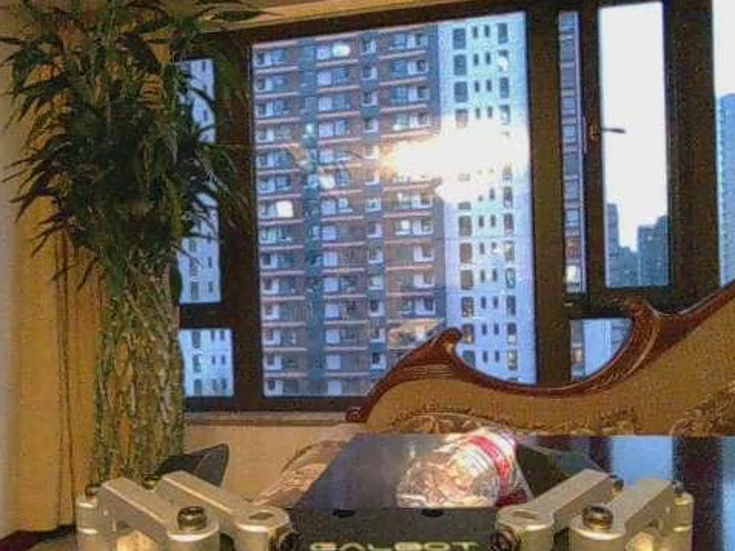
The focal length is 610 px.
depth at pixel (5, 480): 204 cm
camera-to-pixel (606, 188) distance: 221 cm
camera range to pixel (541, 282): 228 cm
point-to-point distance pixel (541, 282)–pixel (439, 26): 104 cm
